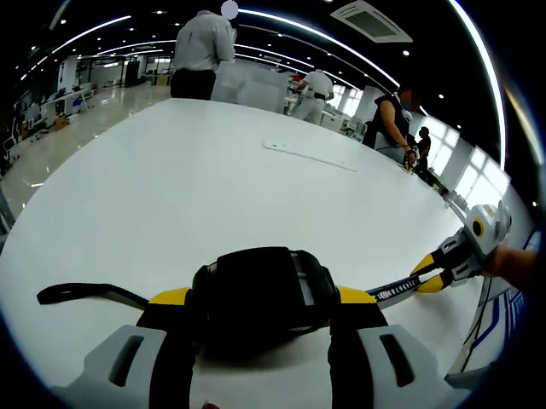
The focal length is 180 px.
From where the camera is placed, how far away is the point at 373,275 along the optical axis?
20.6cm

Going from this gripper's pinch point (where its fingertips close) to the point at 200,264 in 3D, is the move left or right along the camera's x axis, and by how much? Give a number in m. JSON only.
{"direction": "left", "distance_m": 0.070}

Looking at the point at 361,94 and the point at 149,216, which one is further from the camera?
the point at 361,94

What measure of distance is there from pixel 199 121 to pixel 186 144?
0.664ft

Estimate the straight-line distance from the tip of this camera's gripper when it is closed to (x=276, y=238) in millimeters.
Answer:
102

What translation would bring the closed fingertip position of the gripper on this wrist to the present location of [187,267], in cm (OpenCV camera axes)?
(-8.1, -0.2, 3.5)

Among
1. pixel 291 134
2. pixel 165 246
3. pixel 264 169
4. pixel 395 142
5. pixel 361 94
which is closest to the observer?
pixel 165 246

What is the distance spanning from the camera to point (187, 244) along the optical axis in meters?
0.170

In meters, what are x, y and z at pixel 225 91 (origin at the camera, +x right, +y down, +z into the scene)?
(-0.250, -0.668, 0.863)

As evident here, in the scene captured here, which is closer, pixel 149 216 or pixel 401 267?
pixel 149 216

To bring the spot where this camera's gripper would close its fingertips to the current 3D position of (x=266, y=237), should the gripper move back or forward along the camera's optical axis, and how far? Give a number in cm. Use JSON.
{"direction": "forward", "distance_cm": 9.6}

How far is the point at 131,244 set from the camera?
14.4 centimetres

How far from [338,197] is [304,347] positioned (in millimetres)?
287

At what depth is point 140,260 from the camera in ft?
0.445

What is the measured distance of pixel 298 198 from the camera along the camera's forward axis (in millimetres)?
298

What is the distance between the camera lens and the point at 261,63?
4939 millimetres

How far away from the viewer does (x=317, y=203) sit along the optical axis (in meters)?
0.303

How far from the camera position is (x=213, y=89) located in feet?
2.757

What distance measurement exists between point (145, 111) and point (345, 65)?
20.155ft

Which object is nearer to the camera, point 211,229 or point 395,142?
point 211,229

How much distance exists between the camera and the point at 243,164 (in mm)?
332

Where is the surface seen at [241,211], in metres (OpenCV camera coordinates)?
(-0.037, 0.006, 0.233)

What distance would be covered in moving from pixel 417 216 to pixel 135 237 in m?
0.694

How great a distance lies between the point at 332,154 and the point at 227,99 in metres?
0.707

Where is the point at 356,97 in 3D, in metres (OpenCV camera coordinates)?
(3.054, -3.853, 4.919)

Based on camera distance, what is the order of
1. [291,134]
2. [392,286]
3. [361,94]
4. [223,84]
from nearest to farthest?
[392,286] → [291,134] → [223,84] → [361,94]

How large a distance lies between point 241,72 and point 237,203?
3.217 feet
